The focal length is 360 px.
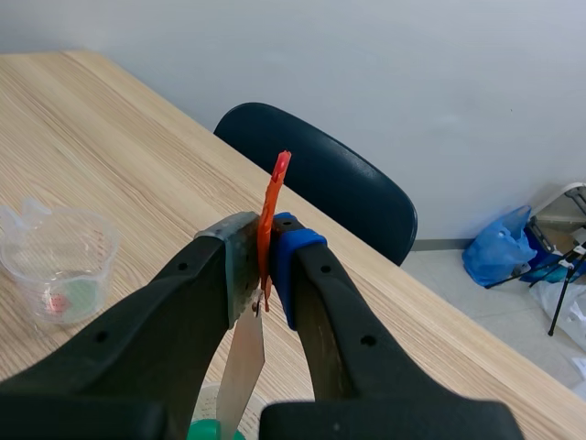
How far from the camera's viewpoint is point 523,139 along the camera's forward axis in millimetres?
1391

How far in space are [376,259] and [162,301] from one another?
0.527 m

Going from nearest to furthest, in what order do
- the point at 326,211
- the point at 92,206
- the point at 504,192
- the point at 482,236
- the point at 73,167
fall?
the point at 92,206 → the point at 73,167 → the point at 326,211 → the point at 504,192 → the point at 482,236

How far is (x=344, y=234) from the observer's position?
597 mm

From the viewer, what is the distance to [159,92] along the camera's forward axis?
0.881 metres

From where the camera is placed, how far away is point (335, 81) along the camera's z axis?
100.1 centimetres

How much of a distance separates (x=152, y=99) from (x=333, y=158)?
0.385 meters

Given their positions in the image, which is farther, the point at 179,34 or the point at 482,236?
the point at 482,236

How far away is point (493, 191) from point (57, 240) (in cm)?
167.7

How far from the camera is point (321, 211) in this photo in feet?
2.173

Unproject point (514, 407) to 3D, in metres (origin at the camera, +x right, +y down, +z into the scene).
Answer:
(0.276, 0.242, 0.452)

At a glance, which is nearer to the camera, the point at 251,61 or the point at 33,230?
the point at 33,230

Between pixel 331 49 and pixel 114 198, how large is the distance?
688mm

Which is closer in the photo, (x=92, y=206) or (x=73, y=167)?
(x=92, y=206)

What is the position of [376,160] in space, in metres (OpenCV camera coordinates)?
(0.278, -0.203, 1.275)

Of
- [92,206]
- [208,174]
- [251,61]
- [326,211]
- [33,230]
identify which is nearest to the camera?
[33,230]

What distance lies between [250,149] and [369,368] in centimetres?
65.9

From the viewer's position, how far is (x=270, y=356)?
0.401 m

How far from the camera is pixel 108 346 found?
0.060 meters

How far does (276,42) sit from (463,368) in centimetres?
80.1

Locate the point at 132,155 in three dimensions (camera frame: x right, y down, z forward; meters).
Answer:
(-0.267, -0.101, 0.574)

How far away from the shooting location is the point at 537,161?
1518 mm

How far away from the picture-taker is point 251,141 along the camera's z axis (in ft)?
2.260
